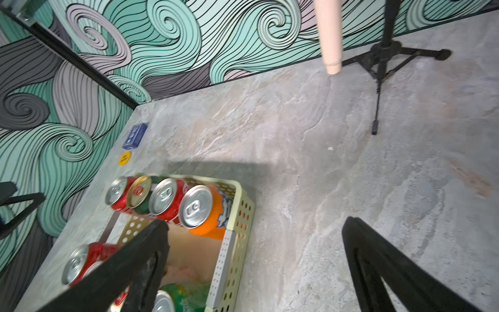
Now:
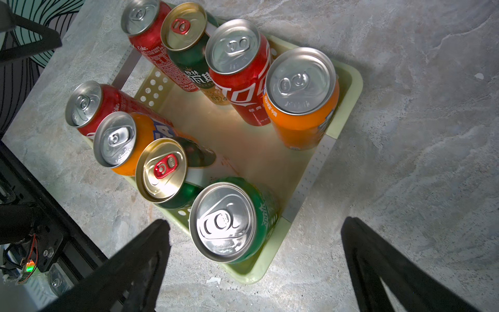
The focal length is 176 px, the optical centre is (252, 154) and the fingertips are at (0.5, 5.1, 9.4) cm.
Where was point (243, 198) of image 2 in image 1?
[168, 299]
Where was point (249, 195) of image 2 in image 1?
[171, 297]
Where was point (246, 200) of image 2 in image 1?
[170, 300]
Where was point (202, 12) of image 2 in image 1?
[149, 178]
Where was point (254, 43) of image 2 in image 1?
[174, 190]
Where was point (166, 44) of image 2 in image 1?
[130, 204]
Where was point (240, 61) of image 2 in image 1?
[168, 202]
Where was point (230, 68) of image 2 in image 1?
[163, 208]
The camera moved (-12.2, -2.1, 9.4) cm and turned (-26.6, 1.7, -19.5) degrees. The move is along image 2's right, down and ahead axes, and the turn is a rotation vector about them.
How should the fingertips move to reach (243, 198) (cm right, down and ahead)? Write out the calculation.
Same point in image 1: (168, 299)
Lens distortion: small
With the camera's turn undone = (168, 299) rotated by (26.6, -1.7, 19.5) degrees = (154, 168)
Parallax in x = 154 - 243 = -89 px
Pixels from centre = 154 - 252 = -98 px
Depth = (focal length × move right - pixels from centre × move ahead) / parallax = (176 × (-12.2) - (-98) × 9.4) / (-89) = (-2147.2 - (-921.2)) / (-89) = -1226 / (-89) = 13.8 cm
Right of the camera ≈ -0.7 cm
Down from the camera ≈ 3.2 cm
Offset = (right, down, depth) - fingertips = (-0.7, 3.2, 13.8) - (0.5, 5.1, 9.4) = (-1.2, -1.9, 4.4) cm
Between the fingers? no
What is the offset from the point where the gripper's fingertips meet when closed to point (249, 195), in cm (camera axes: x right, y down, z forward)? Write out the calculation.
Same point in image 1: (171, 297)
Lens distortion: small
With the camera's turn undone = (171, 297) rotated by (26.6, -1.7, 19.5) degrees = (156, 168)
Parallax in x = 156 - 249 = -93 px
Pixels from centre = 156 - 252 = -96 px
Depth = (focal length × move right - pixels from centre × move ahead) / parallax = (176 × (-12.2) - (-96) × 9.4) / (-93) = (-2147.2 - (-902.4)) / (-93) = -1244.8 / (-93) = 13.4 cm
Right of the camera ≈ -0.3 cm
Down from the camera ≈ 2.9 cm
Offset = (right, down, depth) - fingertips = (-0.3, 2.9, 13.4) - (0.5, 5.1, 9.4) = (-0.8, -2.2, 4.0) cm
Between the fingers? no
